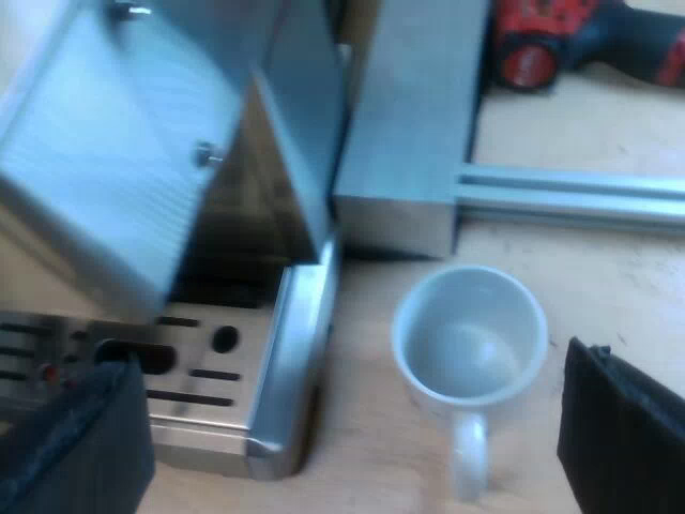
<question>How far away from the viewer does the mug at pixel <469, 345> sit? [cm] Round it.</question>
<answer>43</answer>
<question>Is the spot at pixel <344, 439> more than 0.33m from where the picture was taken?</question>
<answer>yes</answer>
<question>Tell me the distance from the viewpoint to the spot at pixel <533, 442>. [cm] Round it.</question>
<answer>41</answer>
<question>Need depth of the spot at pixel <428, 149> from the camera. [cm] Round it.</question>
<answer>43</answer>
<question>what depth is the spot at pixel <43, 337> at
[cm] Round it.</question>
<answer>44</answer>
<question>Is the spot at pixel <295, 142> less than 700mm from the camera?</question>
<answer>yes</answer>
